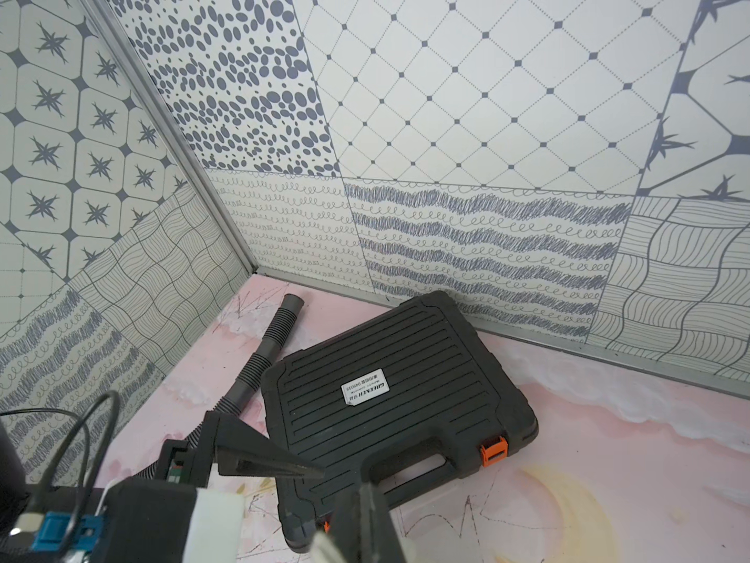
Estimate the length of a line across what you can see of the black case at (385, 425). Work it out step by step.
True size: about 26.9 cm
Edge pixels: (343, 333), (418, 495)
Size in the image = sqrt((418 - 343)^2 + (495 - 333)^2) = 179 px
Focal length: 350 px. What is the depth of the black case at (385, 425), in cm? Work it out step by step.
Distance = focal length * true size / size in the image = 350 * 26.9 / 179 = 52.6 cm
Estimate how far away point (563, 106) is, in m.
0.382
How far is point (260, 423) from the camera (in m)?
0.650
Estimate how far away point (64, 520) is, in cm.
18.0
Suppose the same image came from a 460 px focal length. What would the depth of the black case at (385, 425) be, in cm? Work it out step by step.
Distance = focal length * true size / size in the image = 460 * 26.9 / 179 = 69.1 cm
